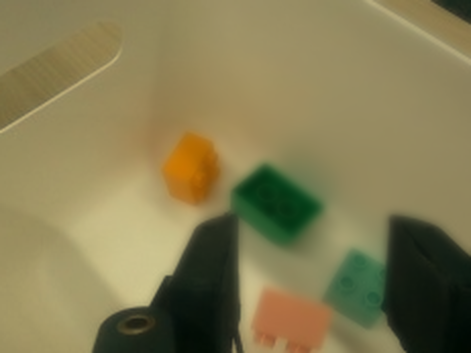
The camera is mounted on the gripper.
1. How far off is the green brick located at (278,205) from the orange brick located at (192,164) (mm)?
56 millimeters
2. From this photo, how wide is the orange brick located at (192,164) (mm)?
32 millimeters
